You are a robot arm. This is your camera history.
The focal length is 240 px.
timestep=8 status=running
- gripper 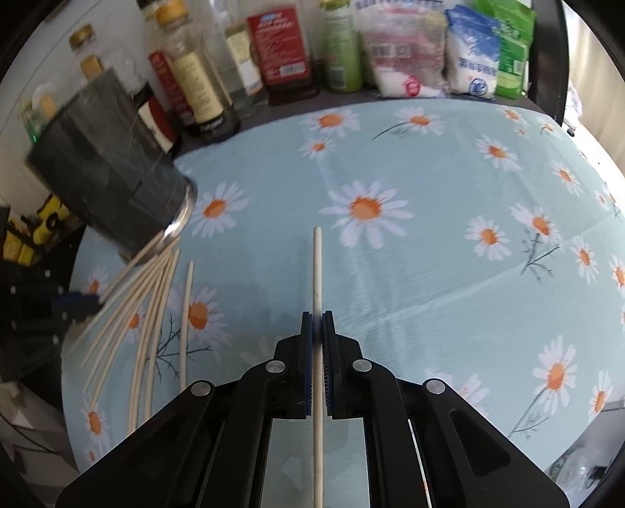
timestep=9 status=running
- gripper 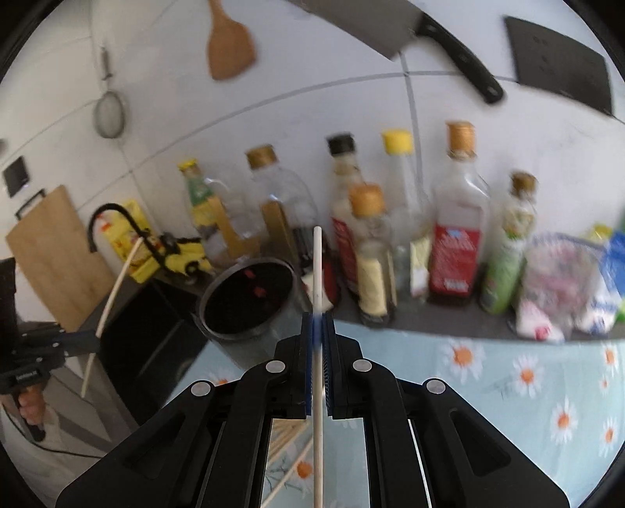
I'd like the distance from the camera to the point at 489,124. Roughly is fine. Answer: Approx. 188 mm
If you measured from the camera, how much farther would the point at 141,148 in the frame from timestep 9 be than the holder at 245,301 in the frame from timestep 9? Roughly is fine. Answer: Approx. 217 mm
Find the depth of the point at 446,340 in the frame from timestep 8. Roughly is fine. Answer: Approx. 127 mm
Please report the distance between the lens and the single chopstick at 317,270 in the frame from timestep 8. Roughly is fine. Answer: Approx. 153 mm
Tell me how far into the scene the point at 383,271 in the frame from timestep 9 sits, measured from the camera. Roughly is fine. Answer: Approx. 270 mm
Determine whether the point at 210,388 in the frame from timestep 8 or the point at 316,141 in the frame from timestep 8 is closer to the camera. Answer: The point at 210,388 in the frame from timestep 8
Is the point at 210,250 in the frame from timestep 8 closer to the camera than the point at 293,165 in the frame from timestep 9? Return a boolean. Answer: True
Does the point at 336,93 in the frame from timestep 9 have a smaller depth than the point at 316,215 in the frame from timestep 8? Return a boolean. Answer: False
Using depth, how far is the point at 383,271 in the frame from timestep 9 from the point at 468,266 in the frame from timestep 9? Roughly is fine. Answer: Approx. 115 mm
